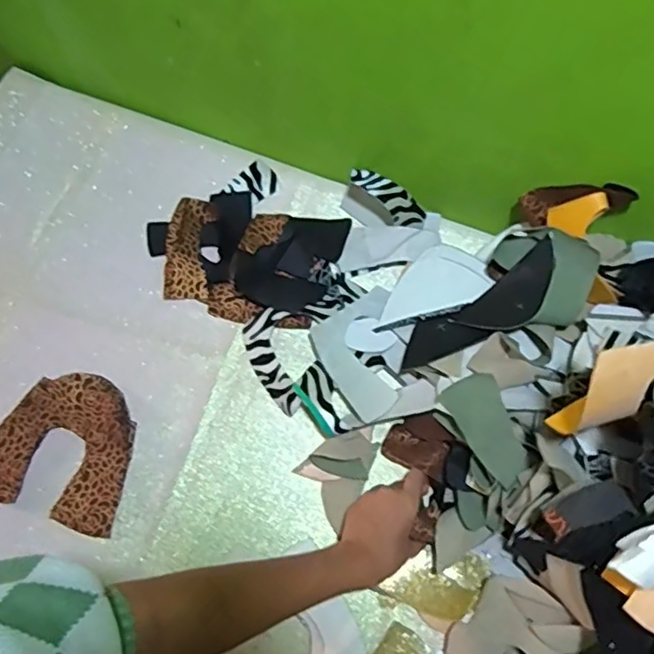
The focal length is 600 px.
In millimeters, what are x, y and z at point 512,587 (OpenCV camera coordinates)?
(173, 245, 567)

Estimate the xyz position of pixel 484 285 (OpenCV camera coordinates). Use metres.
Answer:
(0.172, -0.045, 0.684)

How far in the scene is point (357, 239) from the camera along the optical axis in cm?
72.9

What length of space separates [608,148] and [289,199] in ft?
1.167

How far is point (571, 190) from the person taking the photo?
2.141 ft

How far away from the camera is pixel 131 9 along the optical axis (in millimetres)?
679

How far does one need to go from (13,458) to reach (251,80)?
483 millimetres

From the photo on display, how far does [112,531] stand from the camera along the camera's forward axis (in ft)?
2.010

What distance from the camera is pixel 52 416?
25.08 inches

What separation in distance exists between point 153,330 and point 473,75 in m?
0.431

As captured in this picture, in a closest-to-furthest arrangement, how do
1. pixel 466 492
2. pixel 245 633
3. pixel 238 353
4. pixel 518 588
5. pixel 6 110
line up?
1. pixel 245 633
2. pixel 518 588
3. pixel 466 492
4. pixel 238 353
5. pixel 6 110

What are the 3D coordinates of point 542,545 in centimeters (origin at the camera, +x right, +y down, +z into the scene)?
(18.9, 19.4, 53.7)

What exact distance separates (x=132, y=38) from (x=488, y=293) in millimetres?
512

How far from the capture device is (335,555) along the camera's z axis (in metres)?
0.527

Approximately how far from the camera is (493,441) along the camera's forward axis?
0.596m

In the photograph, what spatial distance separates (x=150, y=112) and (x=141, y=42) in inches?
4.58

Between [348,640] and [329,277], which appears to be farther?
[329,277]

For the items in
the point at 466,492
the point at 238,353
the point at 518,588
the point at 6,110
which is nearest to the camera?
the point at 518,588

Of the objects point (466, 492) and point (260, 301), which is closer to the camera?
point (466, 492)

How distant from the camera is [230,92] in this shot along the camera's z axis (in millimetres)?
699

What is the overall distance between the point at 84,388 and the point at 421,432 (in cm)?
37.6

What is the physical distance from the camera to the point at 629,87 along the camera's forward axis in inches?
21.40
